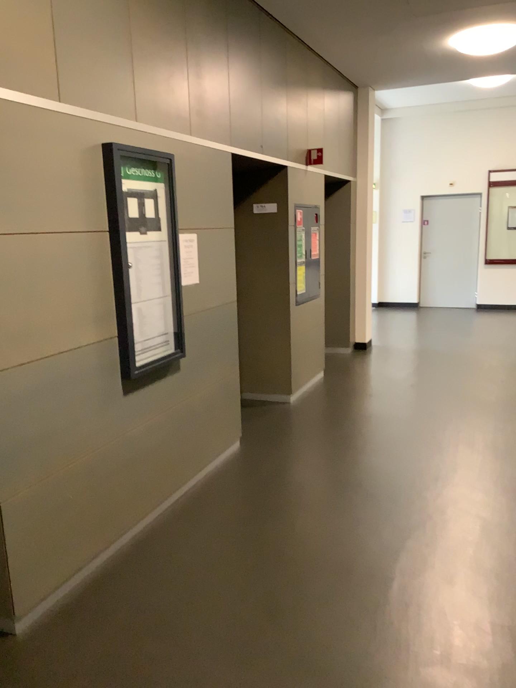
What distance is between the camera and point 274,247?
196 inches

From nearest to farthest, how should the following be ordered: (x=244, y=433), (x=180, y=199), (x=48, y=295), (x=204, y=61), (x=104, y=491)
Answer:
(x=48, y=295), (x=104, y=491), (x=180, y=199), (x=204, y=61), (x=244, y=433)

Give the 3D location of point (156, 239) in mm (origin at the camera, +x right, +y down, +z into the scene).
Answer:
(-540, -520, 3066)

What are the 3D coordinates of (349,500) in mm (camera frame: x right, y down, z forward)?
(542, 957, 3357)

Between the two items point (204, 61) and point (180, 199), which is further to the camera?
point (204, 61)

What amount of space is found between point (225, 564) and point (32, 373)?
129 centimetres

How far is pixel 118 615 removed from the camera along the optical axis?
7.89 ft

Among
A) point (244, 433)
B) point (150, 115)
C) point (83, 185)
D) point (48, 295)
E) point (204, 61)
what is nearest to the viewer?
point (48, 295)

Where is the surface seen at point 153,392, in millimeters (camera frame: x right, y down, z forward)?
(-564, 304, 3119)

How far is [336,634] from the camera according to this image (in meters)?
2.27

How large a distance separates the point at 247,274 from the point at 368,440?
1.74m

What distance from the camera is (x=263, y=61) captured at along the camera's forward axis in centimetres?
438

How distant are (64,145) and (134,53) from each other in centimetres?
76

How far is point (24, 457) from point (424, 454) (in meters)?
2.68

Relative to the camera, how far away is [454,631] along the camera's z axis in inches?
89.1

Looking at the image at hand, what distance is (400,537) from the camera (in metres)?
2.95

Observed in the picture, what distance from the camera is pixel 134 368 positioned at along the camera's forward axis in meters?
2.93

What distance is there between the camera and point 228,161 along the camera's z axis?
388 cm

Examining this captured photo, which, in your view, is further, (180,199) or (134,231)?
(180,199)

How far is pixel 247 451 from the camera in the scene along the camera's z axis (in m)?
4.12

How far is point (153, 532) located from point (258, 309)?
238 centimetres

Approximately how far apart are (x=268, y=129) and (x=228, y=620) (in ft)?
11.6

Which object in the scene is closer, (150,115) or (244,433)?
(150,115)
